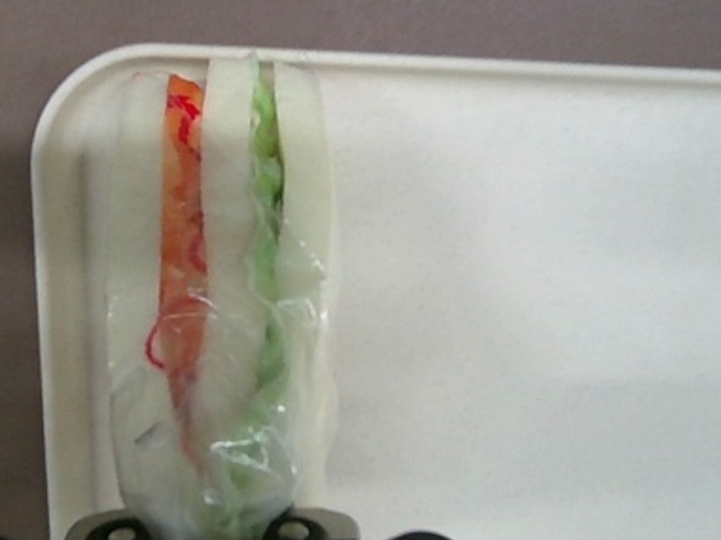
(1) Is it the spot at (167, 359) or the spot at (485, 503) that's closer to the camera?
Solution: the spot at (167, 359)
(2) Which is the more faraway one, the spot at (182, 288) or the spot at (320, 67)?
Solution: the spot at (320, 67)
(3) Am I right that the spot at (156, 167) is closer to the camera than the spot at (392, 241), or not?
Solution: yes
(4) Guess how far the spot at (606, 478) is from the lens. A rough figure will do. Say it as you would aloud.
Solution: two hundred forty-six millimetres
